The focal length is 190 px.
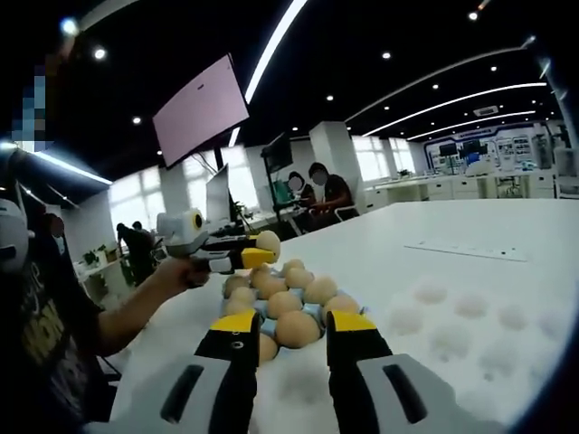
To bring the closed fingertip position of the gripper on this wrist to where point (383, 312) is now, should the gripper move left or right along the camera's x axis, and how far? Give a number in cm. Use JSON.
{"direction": "right", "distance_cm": 7.9}

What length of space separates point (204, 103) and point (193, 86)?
13.4 centimetres

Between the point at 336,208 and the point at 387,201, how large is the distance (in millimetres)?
1265

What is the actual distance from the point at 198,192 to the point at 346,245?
14.933 ft

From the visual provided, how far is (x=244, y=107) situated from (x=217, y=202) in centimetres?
42.8

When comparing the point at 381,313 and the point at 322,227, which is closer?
the point at 381,313

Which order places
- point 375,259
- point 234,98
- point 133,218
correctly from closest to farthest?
point 375,259, point 234,98, point 133,218

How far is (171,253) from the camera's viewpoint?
0.271m

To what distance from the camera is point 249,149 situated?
461.5 cm

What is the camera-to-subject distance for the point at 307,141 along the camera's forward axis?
507.0 cm

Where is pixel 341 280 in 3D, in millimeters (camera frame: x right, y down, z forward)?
(87, 101, 320)

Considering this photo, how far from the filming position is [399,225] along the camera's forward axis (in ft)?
1.821

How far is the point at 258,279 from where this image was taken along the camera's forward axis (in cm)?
27.5

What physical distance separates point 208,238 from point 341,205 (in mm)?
1975

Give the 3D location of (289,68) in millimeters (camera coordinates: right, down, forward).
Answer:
(-52, -2350, 2171)

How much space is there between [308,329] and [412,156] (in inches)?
286.67

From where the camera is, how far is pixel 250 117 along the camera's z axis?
64.7cm

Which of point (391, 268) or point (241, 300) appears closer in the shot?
point (241, 300)

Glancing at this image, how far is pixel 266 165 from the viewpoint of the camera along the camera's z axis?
1.991m

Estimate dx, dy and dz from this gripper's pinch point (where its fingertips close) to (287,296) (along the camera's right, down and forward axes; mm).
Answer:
(-17, 26, 77)

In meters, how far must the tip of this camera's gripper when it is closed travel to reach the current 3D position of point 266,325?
0.083

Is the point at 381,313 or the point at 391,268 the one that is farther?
the point at 391,268

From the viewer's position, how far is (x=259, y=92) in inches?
105.63

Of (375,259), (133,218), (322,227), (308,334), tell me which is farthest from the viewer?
(133,218)

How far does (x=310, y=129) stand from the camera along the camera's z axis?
15.067ft

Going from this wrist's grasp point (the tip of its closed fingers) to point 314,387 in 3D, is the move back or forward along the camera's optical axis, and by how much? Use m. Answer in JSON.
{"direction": "back", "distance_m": 0.031}

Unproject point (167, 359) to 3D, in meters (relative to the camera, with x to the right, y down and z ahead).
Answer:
(-0.168, 0.183, 0.166)
